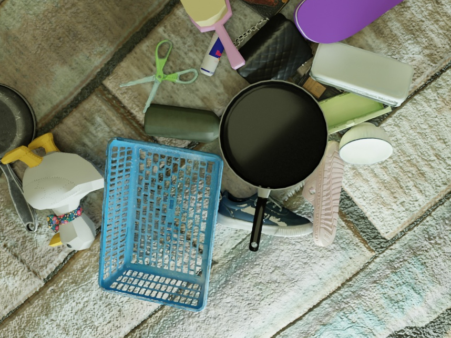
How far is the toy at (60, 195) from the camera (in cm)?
105.2
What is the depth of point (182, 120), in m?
1.03
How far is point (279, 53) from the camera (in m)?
0.99
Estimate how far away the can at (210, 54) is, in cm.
105.0
